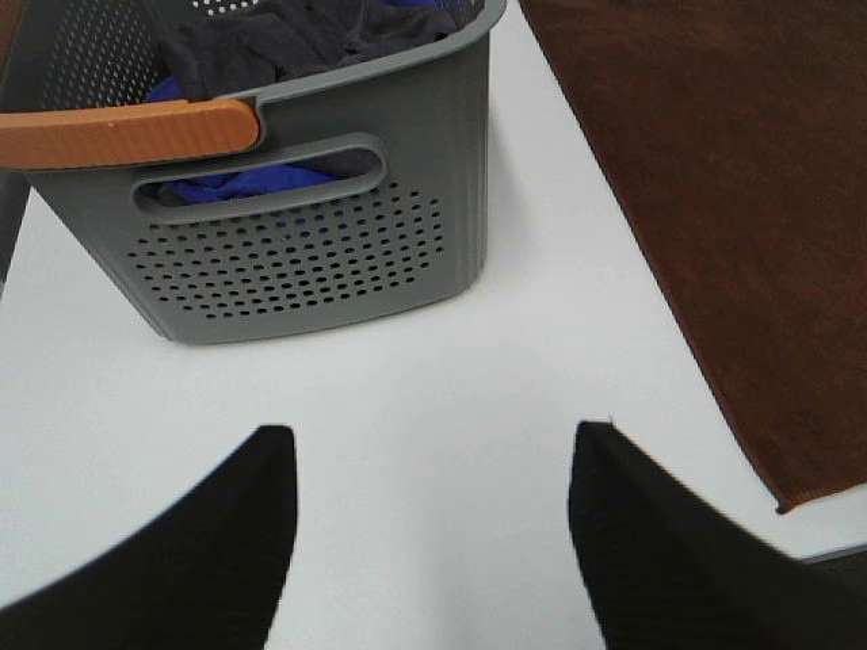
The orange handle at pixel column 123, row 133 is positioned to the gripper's left.
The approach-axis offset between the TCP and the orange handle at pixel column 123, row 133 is 0.183 m.
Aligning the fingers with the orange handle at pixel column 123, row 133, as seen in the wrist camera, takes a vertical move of 0.036 m up.
